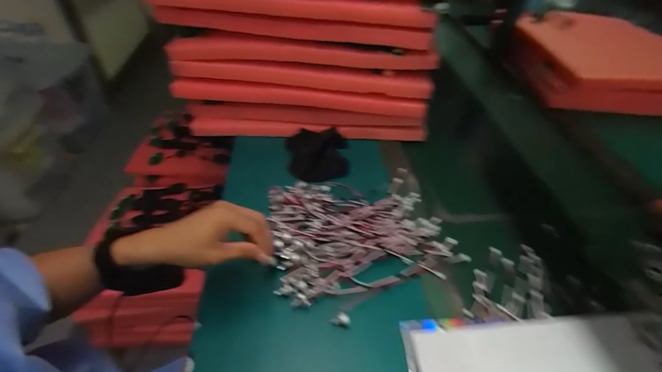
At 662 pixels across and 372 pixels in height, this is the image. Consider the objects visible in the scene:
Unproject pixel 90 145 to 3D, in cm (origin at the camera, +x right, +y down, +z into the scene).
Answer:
(-127.1, -21.4, 169.7)

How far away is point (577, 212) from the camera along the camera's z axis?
535 mm

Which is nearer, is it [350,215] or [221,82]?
[350,215]

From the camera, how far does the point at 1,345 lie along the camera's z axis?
21.0cm

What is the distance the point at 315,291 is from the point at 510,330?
249mm

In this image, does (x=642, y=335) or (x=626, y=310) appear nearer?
(x=642, y=335)

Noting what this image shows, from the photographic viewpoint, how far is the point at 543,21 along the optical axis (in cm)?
96.5

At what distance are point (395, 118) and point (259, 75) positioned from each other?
10.83 inches

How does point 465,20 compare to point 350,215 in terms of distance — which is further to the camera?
point 465,20

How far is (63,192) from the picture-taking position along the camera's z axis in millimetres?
1622

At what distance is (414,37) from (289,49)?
219mm

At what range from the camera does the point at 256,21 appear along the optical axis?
0.551 meters

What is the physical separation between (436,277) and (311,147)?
1.047 feet

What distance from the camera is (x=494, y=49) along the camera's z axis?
38.65 inches

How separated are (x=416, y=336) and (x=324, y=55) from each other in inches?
18.58

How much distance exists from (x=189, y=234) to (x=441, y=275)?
0.341 m

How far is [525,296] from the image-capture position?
447mm

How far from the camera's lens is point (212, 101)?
0.657 m

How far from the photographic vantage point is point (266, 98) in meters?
0.633

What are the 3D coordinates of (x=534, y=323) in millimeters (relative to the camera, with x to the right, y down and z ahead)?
(256, 173, 405)

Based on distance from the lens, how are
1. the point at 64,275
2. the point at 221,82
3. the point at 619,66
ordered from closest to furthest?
the point at 64,275 < the point at 221,82 < the point at 619,66

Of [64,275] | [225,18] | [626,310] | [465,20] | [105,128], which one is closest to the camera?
[64,275]

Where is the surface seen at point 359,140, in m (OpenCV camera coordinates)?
(0.060, -0.096, 0.683)
